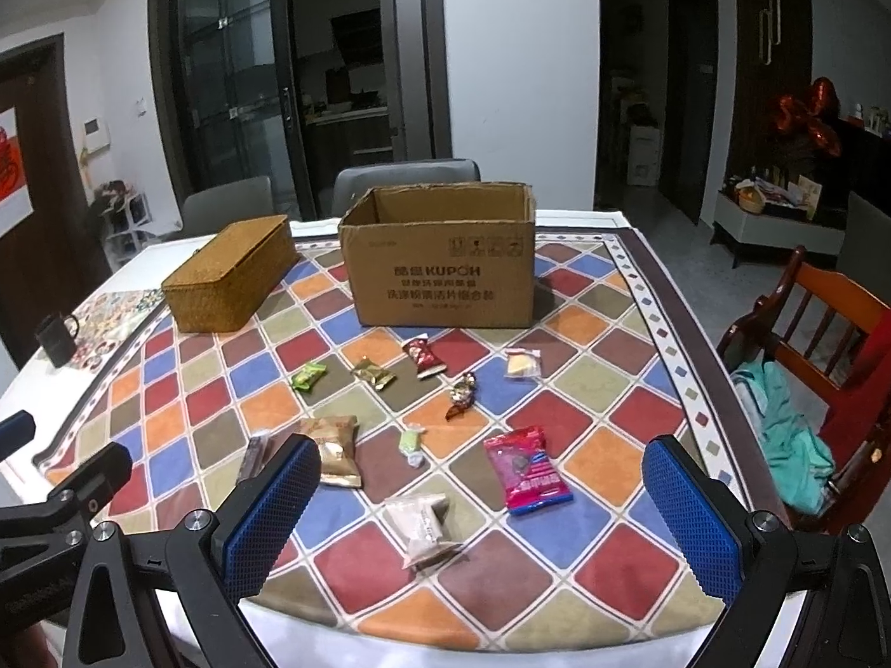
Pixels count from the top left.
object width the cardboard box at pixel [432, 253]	0.229 meters
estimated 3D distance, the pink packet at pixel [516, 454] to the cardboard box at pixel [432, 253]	0.243 meters
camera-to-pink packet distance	0.331 meters
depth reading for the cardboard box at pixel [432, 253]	0.446 meters
